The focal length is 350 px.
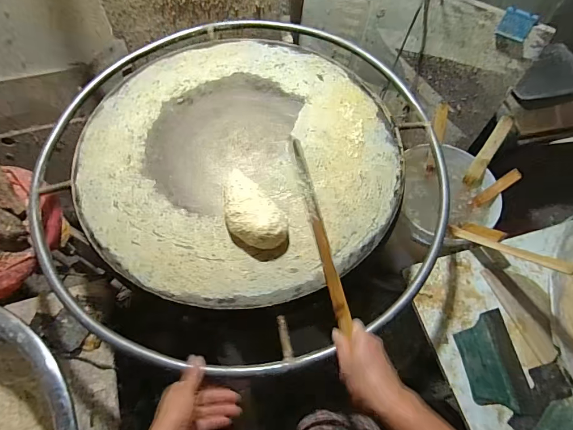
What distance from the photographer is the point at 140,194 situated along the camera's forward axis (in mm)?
649

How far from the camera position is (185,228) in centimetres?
62.0

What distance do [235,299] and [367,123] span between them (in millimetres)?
453

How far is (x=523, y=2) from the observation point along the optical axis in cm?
125.4

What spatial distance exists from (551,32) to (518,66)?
3.47 inches

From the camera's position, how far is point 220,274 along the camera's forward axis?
58.5cm

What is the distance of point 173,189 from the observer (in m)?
0.656

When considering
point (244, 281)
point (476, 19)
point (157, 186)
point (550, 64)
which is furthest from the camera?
point (550, 64)

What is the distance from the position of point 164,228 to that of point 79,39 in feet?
2.252

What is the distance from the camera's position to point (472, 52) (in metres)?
0.889

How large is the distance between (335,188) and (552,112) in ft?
3.565

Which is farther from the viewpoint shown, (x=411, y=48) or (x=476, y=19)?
(x=411, y=48)

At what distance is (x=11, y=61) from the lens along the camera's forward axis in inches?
36.98

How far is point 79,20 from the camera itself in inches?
35.75

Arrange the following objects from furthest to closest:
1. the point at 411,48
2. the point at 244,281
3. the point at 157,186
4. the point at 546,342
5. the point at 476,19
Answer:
the point at 411,48
the point at 476,19
the point at 546,342
the point at 157,186
the point at 244,281

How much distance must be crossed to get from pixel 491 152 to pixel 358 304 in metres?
0.597

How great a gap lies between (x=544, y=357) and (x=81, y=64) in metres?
1.352

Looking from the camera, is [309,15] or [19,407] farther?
[309,15]

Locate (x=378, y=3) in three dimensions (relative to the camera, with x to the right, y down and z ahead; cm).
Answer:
(23.9, -54.9, 91.4)

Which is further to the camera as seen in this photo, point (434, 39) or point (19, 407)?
point (434, 39)

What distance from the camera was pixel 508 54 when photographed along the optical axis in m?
0.857

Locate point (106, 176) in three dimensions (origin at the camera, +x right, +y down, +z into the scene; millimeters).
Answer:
(-338, -73, 662)

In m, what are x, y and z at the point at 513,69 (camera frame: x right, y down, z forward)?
(0.560, -0.359, 0.871)
